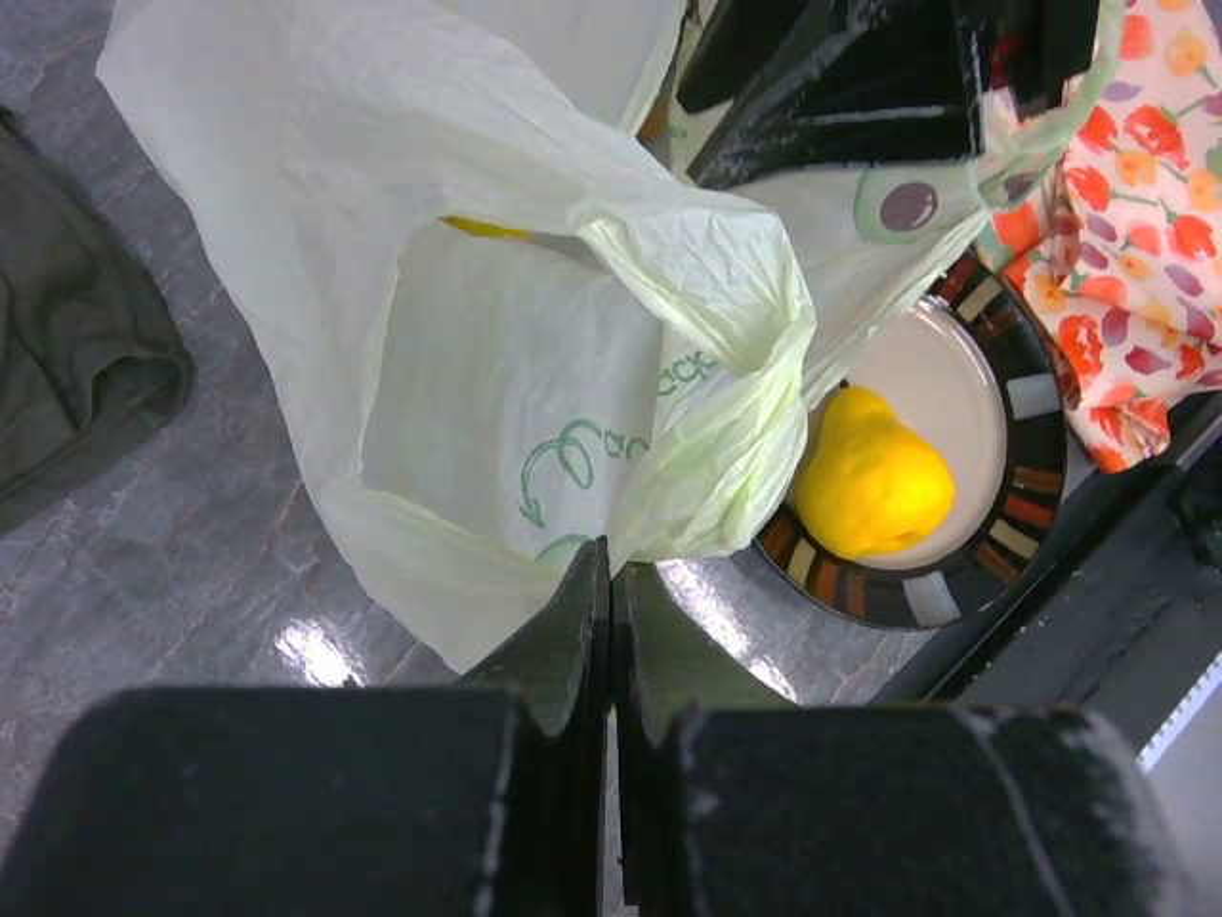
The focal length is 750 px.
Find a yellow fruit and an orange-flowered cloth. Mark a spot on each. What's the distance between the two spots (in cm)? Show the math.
Yellow fruit: at (875, 488), depth ≈ 34.9 cm
Orange-flowered cloth: at (1114, 247), depth ≈ 44.6 cm
Gap across the image ≈ 22.7 cm
Depth gap = 44.6 - 34.9 = 9.7 cm
Distance = sqrt(gap across the image^2 + depth gap^2) = sqrt(22.7^2 + 9.7^2) = 24.7 cm
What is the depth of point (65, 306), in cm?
30.6
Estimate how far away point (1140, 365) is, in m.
0.45
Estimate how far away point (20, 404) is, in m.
0.30
